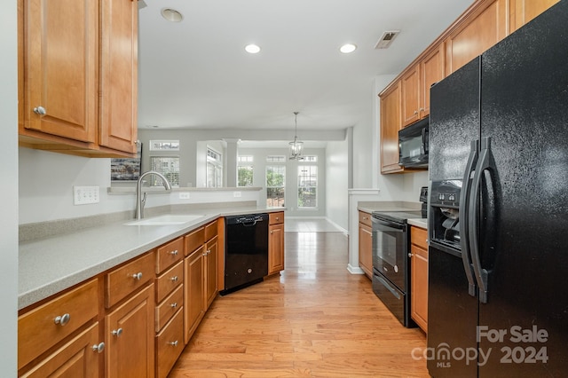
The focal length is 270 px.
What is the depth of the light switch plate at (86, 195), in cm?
169.5
